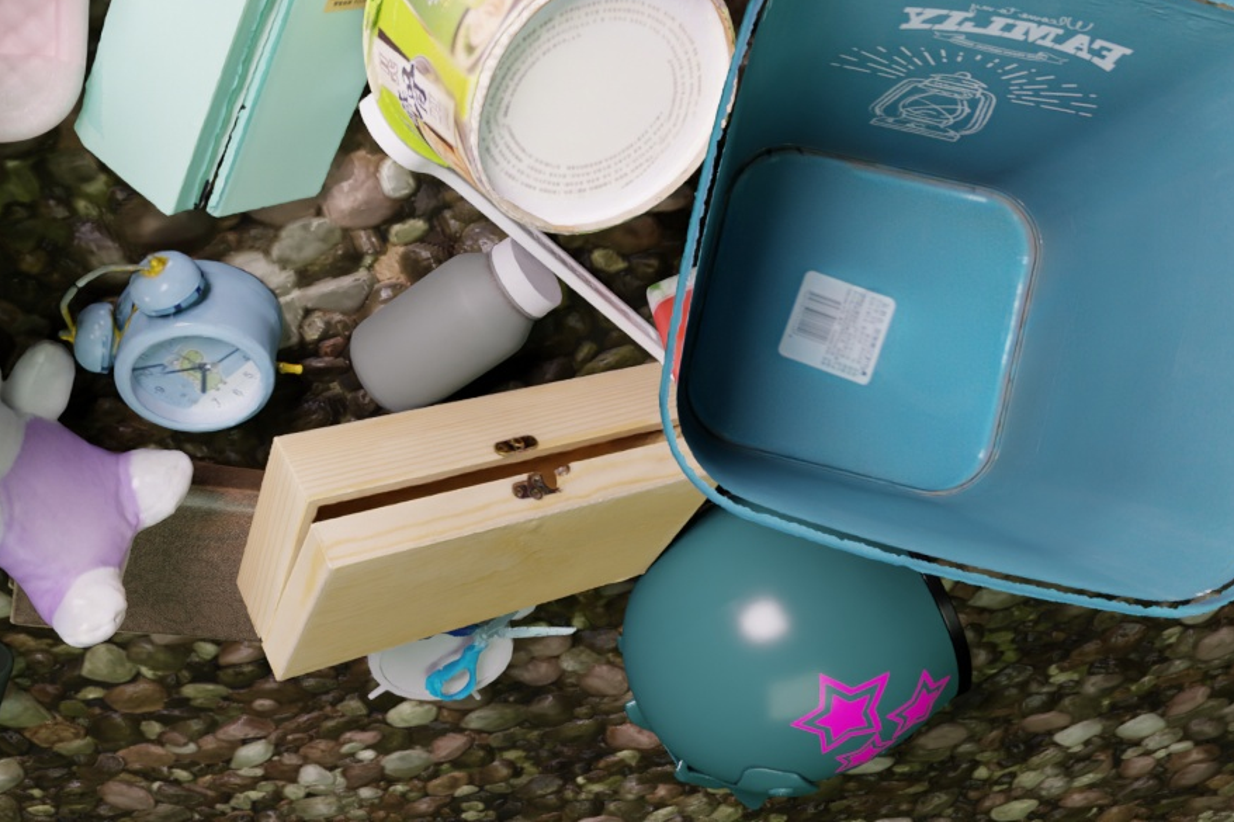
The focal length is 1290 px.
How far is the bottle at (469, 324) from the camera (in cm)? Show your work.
Edges: (364, 389), (545, 267)
True size ~ 11.5 cm
Apparent size = sqrt((545 - 364)**2 + (389 - 267)**2) = 218 px
Depth = focal length * true size / apparent size = 1290 * 11.5 / 218 = 68.1 cm
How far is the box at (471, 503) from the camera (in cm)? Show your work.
Edges: (238, 572), (668, 445)
True size ~ 24.6 cm
Apparent size = sqrt((668 - 238)**2 + (572 - 445)**2) = 448 px
Depth = focal length * true size / apparent size = 1290 * 24.6 / 448 = 70.8 cm
